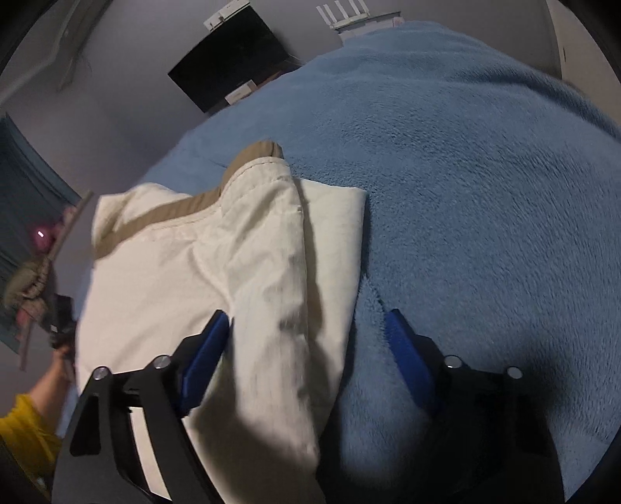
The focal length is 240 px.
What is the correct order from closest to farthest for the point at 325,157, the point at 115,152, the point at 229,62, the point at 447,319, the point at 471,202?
the point at 447,319 < the point at 471,202 < the point at 325,157 < the point at 229,62 < the point at 115,152

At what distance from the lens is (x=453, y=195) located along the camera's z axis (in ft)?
0.46

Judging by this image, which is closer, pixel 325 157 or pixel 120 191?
pixel 325 157

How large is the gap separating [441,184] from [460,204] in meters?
0.02

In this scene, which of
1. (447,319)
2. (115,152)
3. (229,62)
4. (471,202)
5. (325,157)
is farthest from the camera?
(115,152)

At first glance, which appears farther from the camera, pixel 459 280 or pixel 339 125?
pixel 339 125

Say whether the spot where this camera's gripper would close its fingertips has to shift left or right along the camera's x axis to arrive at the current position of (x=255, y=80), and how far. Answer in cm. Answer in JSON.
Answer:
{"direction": "left", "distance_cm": 31.1}

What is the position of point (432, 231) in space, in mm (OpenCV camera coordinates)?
(78, -13, 137)

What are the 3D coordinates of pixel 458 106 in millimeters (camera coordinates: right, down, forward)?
(145, -141, 164)

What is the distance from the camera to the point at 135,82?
3.690ft

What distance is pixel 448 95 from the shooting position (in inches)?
6.95

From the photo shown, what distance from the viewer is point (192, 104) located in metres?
1.34

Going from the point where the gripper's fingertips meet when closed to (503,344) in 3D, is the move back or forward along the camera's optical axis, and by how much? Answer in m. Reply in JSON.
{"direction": "back", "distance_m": 0.043}

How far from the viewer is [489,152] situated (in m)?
0.13

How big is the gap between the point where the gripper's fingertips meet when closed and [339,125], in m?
0.23

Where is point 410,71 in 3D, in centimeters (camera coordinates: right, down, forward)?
(14.2, -25.2, 23.8)

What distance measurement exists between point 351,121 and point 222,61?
1.36 meters

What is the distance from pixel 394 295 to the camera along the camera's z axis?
13.0 cm

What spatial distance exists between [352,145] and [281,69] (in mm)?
1297

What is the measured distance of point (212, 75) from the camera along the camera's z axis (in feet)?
3.58

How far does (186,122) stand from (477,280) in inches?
77.88

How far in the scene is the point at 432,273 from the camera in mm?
124

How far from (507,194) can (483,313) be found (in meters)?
0.09

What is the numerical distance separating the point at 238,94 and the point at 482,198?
140.8cm

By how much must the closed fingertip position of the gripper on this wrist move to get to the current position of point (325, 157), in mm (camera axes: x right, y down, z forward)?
(17, -136, 108)

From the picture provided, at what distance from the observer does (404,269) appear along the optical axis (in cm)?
13.4

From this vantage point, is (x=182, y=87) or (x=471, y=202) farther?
(x=182, y=87)
